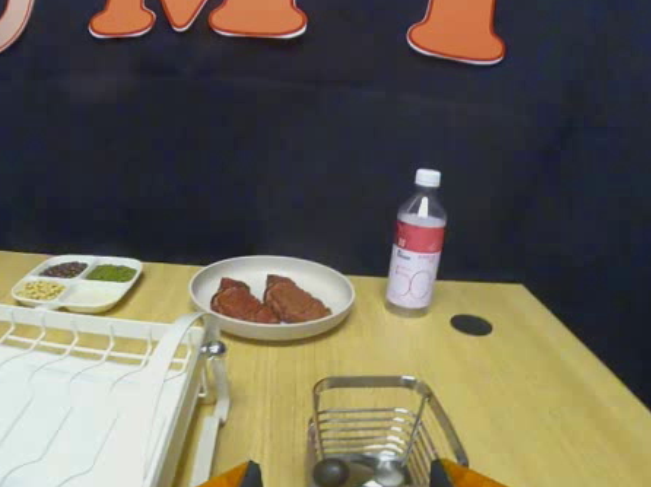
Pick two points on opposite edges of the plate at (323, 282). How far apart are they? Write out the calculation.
Actual span ≈ 19.6 cm
Edge pixels: (191, 298), (353, 298)
Apparent span = 353 - 191 = 162 px
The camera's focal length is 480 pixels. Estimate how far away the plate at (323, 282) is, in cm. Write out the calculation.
Depth = focal length * actual span / apparent span = 480 * 19.6 / 162 = 58.1 cm
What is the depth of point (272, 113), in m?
0.64
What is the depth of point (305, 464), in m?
0.30
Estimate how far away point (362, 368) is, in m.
0.45
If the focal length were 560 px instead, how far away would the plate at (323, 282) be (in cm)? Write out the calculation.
Depth = focal length * actual span / apparent span = 560 * 19.6 / 162 = 67.8 cm
